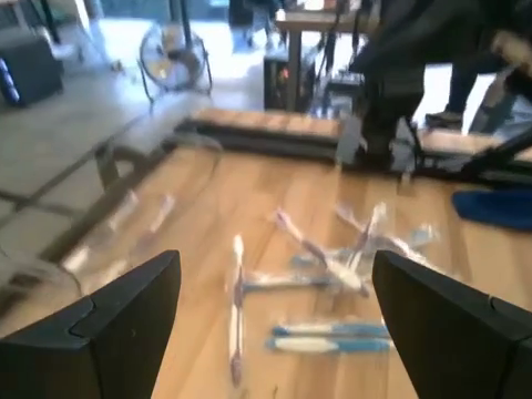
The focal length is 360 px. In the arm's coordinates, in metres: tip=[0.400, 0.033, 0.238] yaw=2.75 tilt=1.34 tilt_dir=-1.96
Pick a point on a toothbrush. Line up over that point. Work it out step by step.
Toothbrush: pixel (290, 344)
Going straight down, the gripper lands: below the image
Gap right in the image: about 0.019 m
Gap up in the image: about 0.134 m
Image right, in the arm's axes = (cos(yaw), sin(yaw)) = (cos(2.75), sin(2.75)) = (-0.924, 0.382)
Image up, in the arm's axes = (-sin(yaw), cos(yaw)) = (-0.382, -0.924)
Move = gap right * image right + gap up * image up = 0.019 * (-0.924, 0.382) + 0.134 * (-0.382, -0.924) = (-0.069, -0.117) m
New position = tip + move = (0.400, 0.033) + (-0.069, -0.117) = (0.331, -0.084) m
Length of the move = sqrt((-0.069)^2 + (-0.117)^2) = 0.136 m
Lined up before the move (within 0.02 m)? 0.136 >= 0.02, so no
